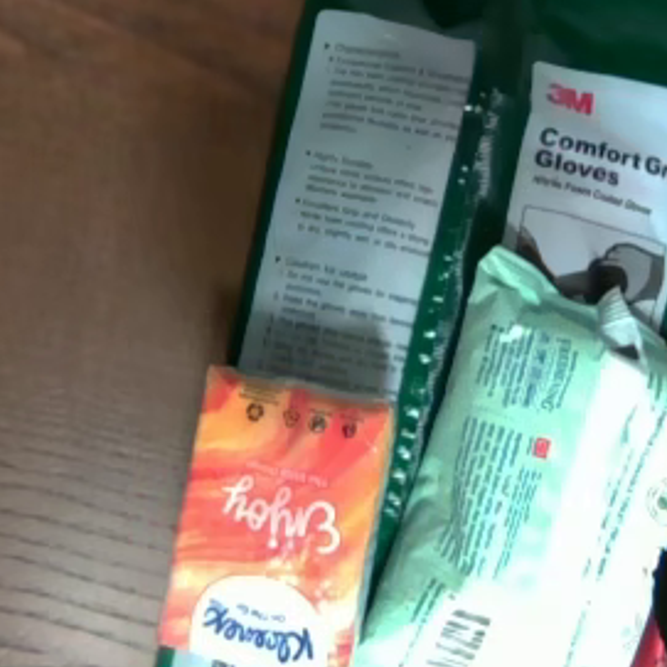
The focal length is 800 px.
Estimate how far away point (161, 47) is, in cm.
25.4
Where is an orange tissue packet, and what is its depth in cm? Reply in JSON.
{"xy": [294, 444], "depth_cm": 20.5}
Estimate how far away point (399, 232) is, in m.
0.242
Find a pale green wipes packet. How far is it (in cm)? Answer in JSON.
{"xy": [577, 414], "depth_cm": 21.5}
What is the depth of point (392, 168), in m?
0.244
